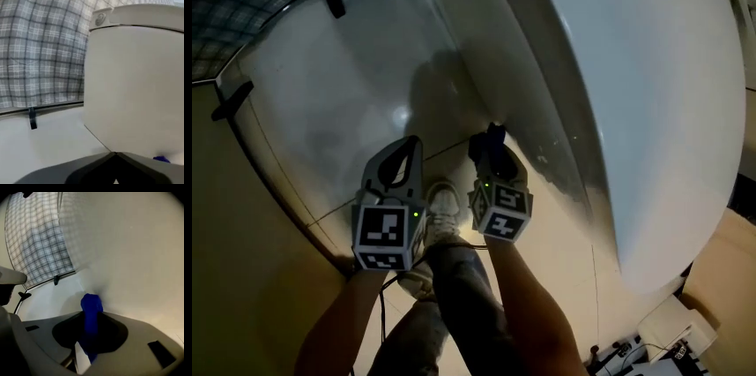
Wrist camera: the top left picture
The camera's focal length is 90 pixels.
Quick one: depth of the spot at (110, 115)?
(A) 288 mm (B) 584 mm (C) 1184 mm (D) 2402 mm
(A)
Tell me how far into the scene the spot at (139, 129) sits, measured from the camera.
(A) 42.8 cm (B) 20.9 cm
(B)
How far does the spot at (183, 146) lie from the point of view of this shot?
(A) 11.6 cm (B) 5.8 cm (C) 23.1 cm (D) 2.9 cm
(A)
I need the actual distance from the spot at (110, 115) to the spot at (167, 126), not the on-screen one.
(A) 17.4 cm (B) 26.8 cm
(A)
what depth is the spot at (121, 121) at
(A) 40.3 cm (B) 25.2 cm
(B)
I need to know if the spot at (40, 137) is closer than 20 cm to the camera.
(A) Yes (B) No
(B)
